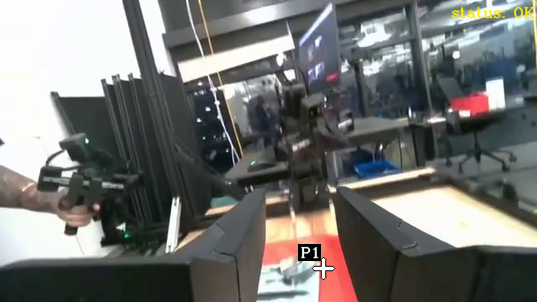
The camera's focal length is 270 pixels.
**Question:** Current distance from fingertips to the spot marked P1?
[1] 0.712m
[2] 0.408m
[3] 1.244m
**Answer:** 2

